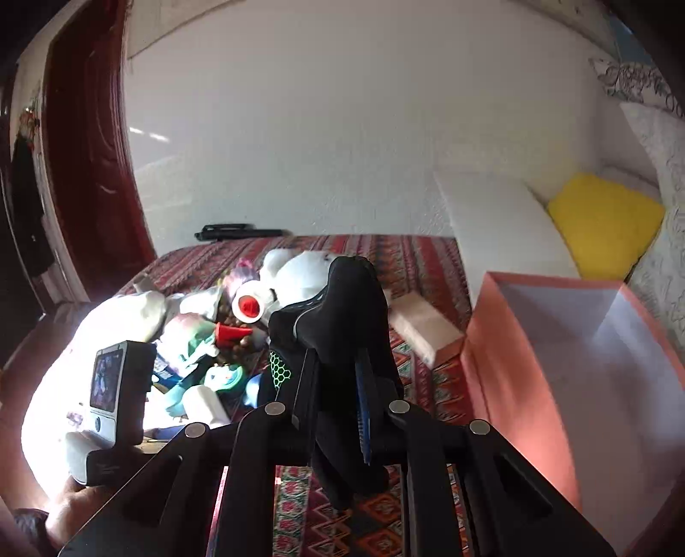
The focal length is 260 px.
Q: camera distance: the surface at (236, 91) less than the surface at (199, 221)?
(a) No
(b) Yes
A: b
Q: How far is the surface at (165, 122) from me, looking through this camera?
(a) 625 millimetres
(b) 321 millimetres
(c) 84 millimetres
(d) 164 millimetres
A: a
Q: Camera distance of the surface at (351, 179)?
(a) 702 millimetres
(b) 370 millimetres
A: a
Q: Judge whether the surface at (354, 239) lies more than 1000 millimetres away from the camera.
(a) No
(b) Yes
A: a
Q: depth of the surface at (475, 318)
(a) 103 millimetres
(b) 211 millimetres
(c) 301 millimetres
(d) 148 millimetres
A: c
